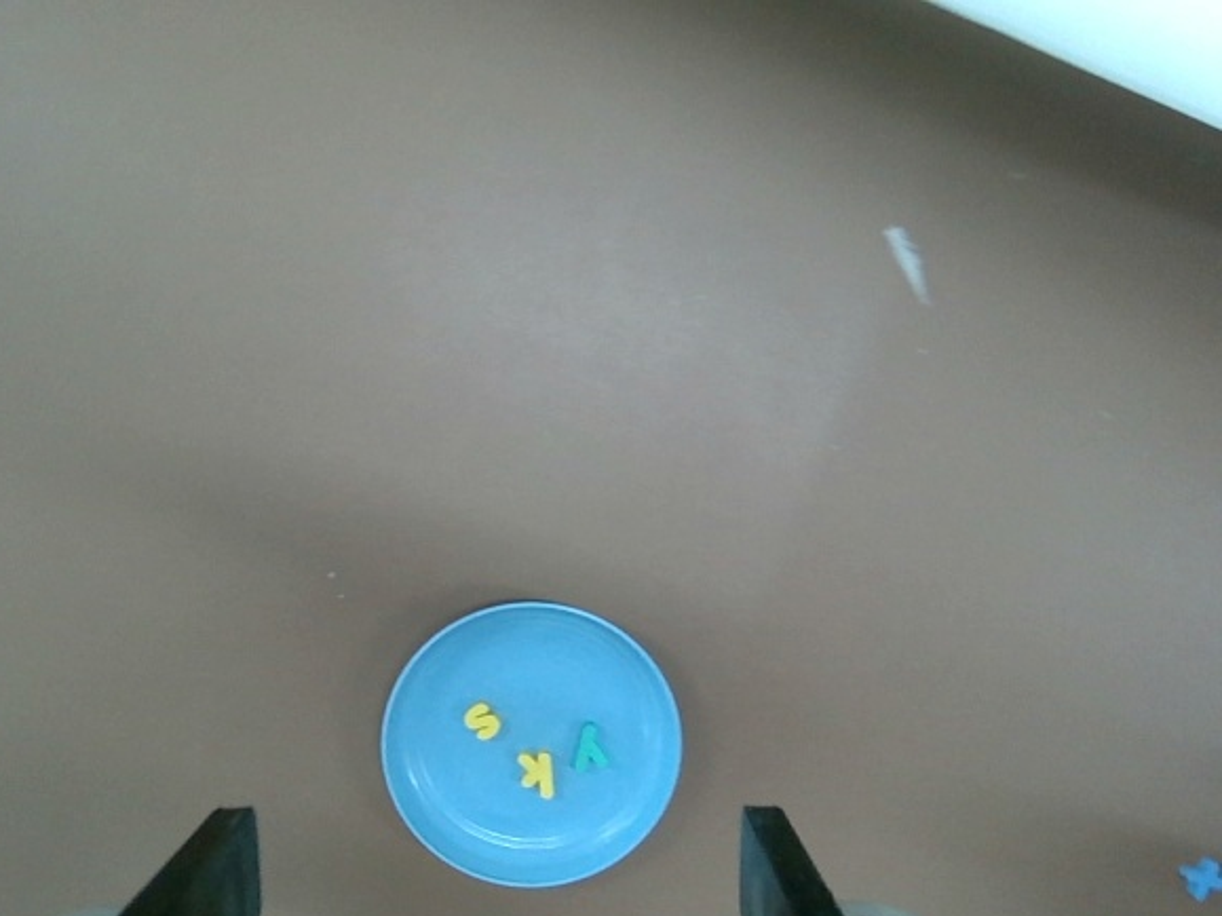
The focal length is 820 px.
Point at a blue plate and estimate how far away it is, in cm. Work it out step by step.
Position in the image: (505, 834)
Edges: (380, 745), (682, 745)
Span in pixels = 682 - 380 = 302 px
True span ≈ 19.9 cm
Distance from the camera = focal length × true span / span in pixels = 820 × 19.9 / 302 = 54.0 cm
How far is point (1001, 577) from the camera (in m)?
0.56
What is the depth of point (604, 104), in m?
0.51
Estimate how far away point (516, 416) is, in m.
0.54
